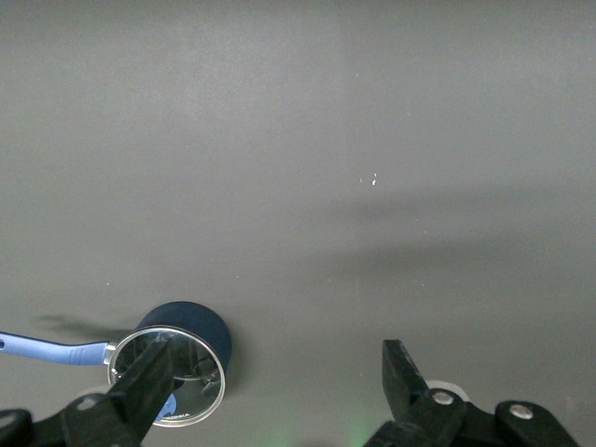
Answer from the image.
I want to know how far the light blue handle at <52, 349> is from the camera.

504 millimetres

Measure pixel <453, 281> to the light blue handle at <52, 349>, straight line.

600 millimetres

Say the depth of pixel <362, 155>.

515 millimetres

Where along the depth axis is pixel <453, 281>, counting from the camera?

566 millimetres

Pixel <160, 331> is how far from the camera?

511 millimetres

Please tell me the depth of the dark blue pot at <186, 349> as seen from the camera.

524 millimetres

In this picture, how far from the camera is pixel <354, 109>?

497 millimetres

